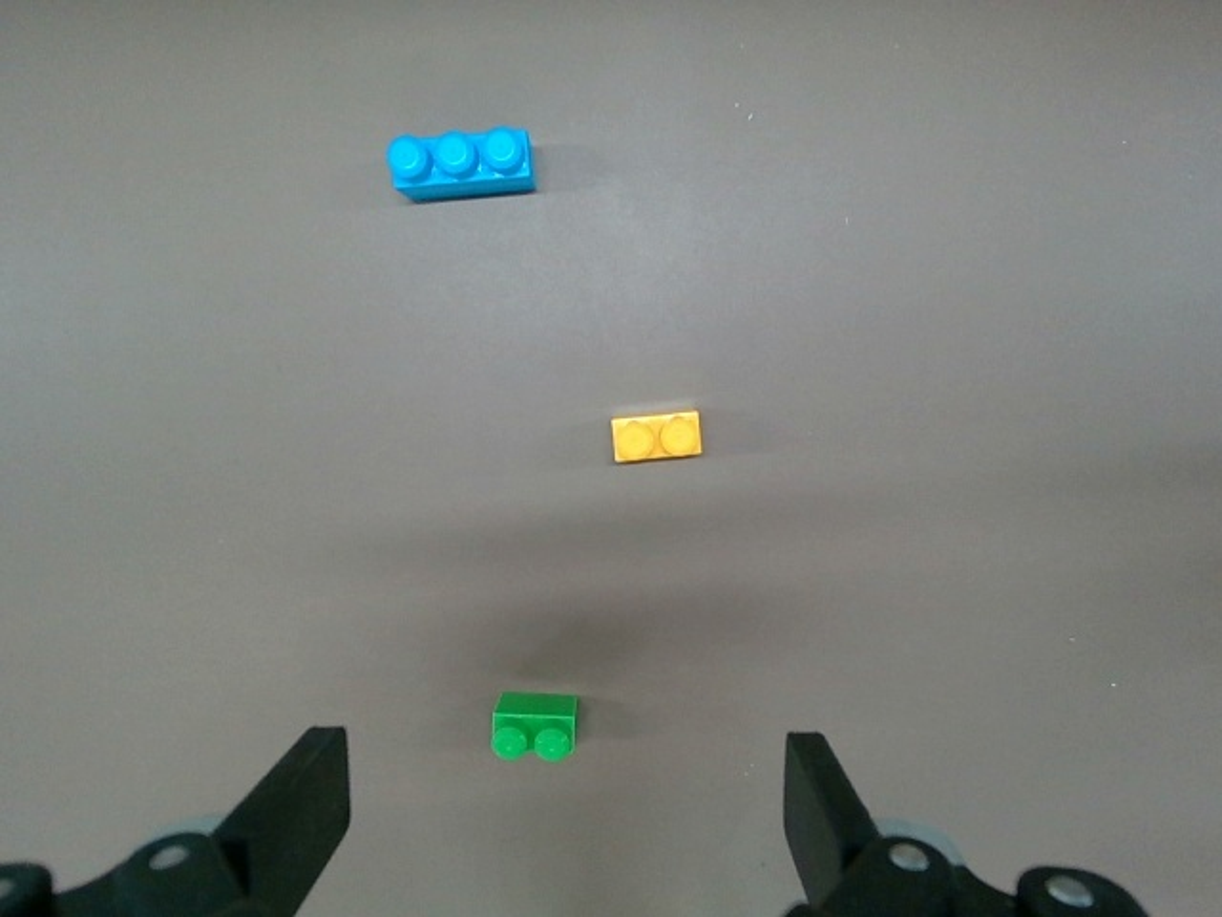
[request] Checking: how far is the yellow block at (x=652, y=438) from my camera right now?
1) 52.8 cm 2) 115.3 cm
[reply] 1
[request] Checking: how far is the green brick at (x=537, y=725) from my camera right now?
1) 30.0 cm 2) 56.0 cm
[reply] 2
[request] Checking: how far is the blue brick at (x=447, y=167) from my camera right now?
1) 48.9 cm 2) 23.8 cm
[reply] 1
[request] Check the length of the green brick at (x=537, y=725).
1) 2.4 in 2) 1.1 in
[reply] 1
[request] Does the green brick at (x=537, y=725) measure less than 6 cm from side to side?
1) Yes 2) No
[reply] 1
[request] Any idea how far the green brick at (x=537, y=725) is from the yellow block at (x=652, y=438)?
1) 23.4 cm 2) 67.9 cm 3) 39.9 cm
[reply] 1
